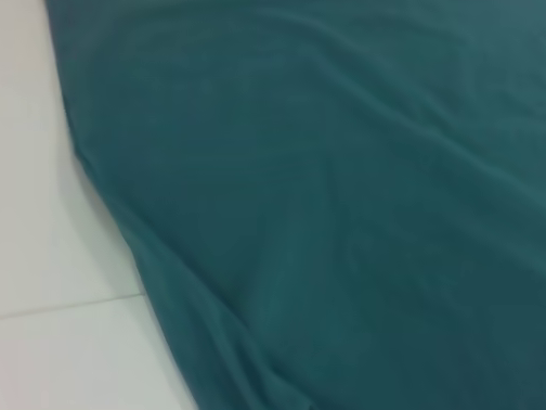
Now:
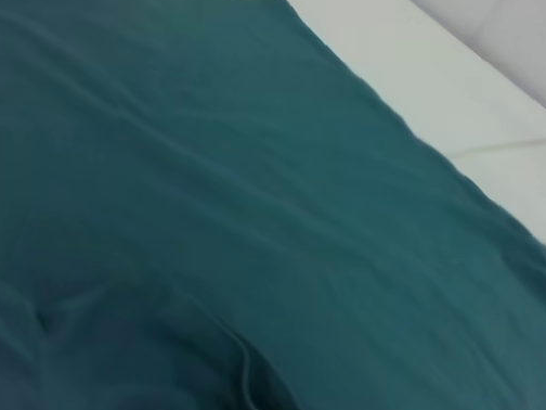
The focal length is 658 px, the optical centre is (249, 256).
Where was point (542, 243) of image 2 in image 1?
out of view
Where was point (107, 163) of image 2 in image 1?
[406, 198]
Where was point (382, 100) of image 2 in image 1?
out of view
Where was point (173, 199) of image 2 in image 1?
[487, 246]
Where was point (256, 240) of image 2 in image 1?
out of view
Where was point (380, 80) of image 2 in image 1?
out of view
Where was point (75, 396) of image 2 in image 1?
out of view
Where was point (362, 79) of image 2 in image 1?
out of view
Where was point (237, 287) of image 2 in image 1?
out of view
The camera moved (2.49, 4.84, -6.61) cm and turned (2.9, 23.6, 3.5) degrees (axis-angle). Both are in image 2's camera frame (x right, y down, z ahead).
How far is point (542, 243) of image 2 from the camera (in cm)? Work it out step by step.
Same point in image 1: out of view, so can't triangulate
Estimated depth ~ 58.0 cm
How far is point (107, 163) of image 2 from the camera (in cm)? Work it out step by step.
Same point in image 1: (406, 198)
Lens distortion: small
Without the rotation = (406, 198) rotated by (-2.9, -23.6, -3.5) degrees = (128, 231)
Shift in y = 231 - 163 = 68 px
Pixels from centre = 231 - 256 = -25 px
Depth = (focal length * move down - pixels from centre * move ahead) / shift = (658 * 4.84 - (-25) * (-6.61)) / 68 = (3184.72 - 165.25) / 68 = 3019.47 / 68 = 44.4 cm
